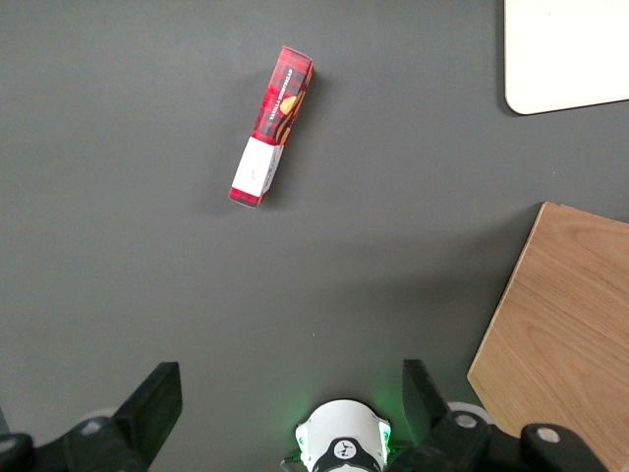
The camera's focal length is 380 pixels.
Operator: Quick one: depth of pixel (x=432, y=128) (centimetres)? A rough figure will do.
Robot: 60
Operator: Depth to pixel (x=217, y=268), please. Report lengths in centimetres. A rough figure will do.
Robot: 67
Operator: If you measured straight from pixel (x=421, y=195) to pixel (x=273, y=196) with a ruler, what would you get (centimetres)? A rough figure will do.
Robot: 24
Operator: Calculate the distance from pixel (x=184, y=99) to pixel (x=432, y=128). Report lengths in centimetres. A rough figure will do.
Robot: 39
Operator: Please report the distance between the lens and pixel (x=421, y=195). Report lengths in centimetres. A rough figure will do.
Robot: 63
